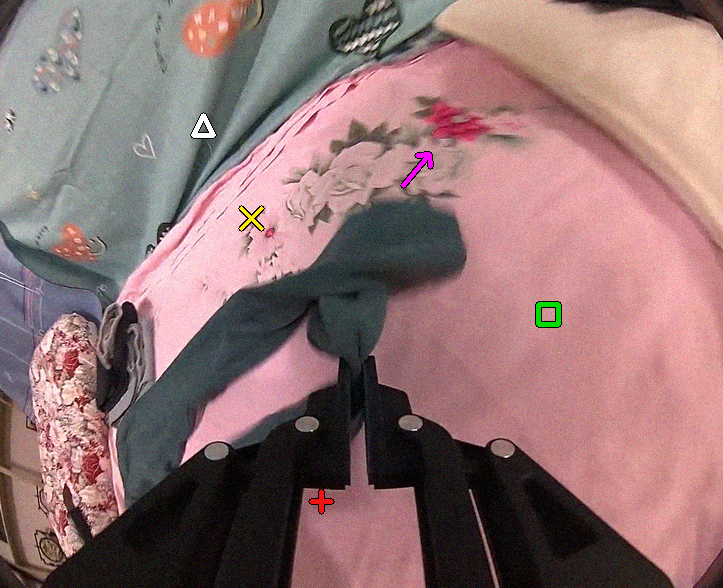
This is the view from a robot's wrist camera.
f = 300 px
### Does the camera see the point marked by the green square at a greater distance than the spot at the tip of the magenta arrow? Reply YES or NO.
NO

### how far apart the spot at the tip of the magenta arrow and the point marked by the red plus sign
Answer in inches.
About 12 inches.

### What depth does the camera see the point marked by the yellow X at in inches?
Its depth is about 14 inches.

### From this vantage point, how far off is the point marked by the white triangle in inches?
Roughly 15 inches.

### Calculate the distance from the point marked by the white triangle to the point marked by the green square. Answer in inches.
roughly 20 inches

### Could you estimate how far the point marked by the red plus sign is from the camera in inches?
About 7 inches from the camera.

